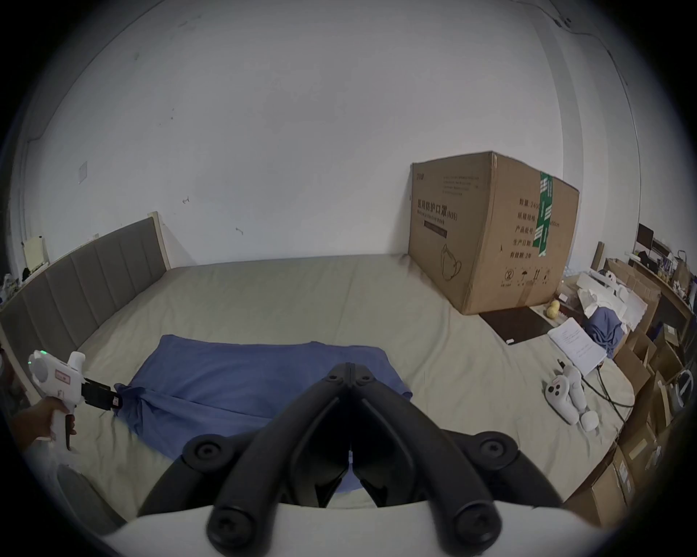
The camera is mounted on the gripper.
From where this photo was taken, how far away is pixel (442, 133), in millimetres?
849 mm
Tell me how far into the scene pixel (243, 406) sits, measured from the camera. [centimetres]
31.6 cm
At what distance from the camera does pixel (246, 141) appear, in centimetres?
80.8 cm
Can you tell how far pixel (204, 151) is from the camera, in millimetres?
791 mm
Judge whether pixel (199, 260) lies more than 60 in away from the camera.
no
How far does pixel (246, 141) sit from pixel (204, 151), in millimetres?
259 mm
